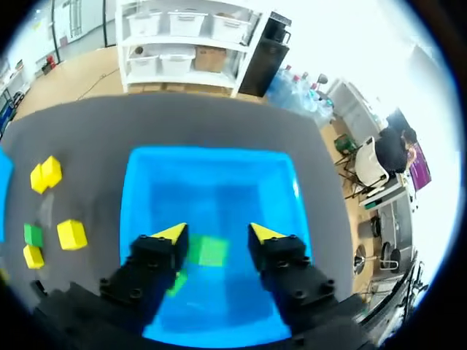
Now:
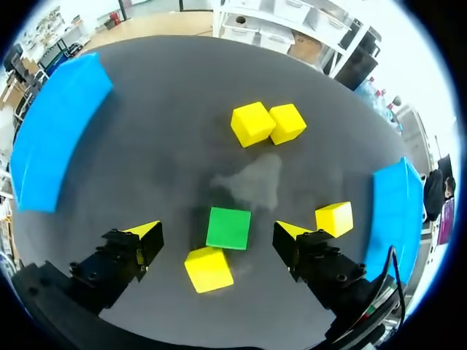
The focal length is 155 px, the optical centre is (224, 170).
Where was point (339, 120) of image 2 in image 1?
[103, 147]
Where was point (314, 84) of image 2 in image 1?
[95, 121]
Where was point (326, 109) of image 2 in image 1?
[93, 143]
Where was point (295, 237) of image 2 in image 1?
on the gripper
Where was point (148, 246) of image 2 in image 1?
on the gripper
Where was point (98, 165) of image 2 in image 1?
out of view
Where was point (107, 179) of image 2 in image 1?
out of view
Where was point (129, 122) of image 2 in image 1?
out of view
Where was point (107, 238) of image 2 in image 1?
on the gripper
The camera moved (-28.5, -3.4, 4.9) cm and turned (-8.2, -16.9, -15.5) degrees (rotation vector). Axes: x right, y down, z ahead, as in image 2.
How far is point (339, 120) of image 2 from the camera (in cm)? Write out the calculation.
In image 1: (103, 147)
Lens distortion: too large to triangulate
Depth ≈ 17.5 cm
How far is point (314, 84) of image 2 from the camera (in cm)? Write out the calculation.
In image 1: (95, 121)
Lens distortion: too large to triangulate
Depth ≈ 19.1 cm
